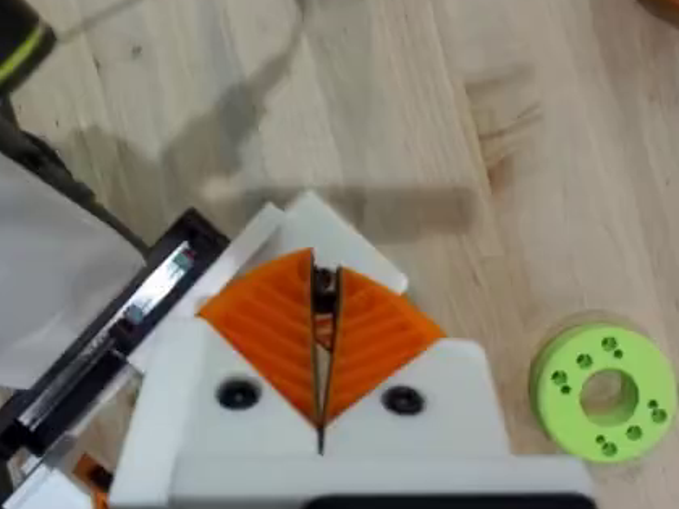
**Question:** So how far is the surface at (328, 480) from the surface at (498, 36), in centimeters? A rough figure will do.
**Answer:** About 35 centimeters.

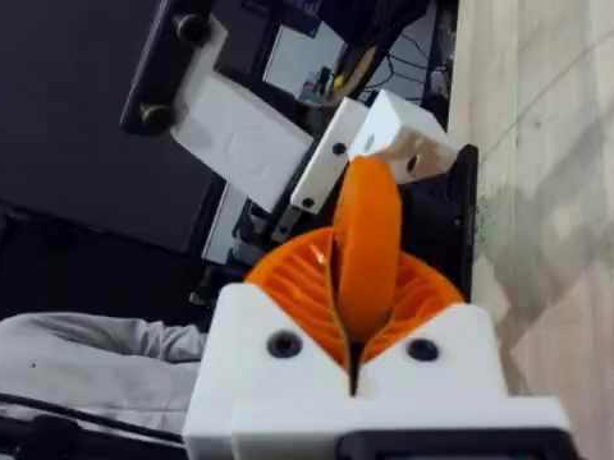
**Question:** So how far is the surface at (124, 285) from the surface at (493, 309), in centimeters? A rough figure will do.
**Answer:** About 147 centimeters.

